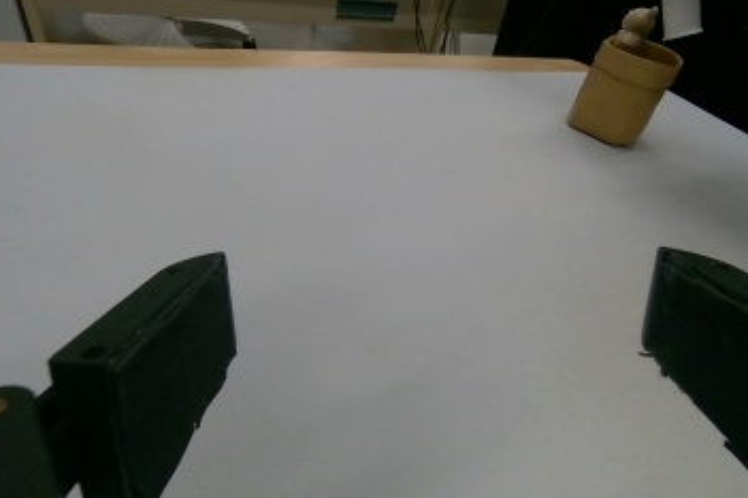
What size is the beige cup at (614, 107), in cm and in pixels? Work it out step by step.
Physical size ~ 7.4 cm
Opposite edges: (599, 140), (640, 56)
Size in pixels = sqrt((640 - 599)**2 + (140 - 56)**2) = 93 px
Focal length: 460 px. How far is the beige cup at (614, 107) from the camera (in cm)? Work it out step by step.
Depth = focal length * physical size / size in pixels = 460 * 7.4 / 93 = 36.6 cm
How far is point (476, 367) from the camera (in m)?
0.20
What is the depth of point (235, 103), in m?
0.34
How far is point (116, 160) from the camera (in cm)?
25.8
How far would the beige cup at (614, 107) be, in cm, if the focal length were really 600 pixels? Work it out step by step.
Depth = focal length * physical size / size in pixels = 600 * 7.4 / 93 = 47.7 cm
